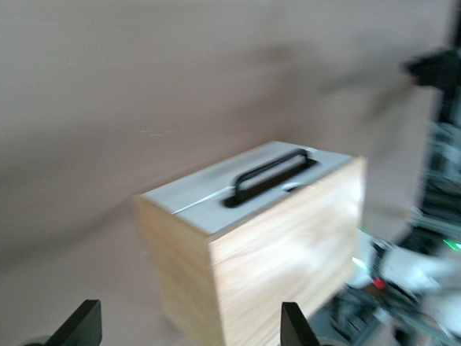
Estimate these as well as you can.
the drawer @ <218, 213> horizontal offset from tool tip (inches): 0.7 to the right
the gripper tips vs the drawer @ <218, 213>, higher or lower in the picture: lower
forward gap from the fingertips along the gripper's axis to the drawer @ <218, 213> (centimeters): 24.3
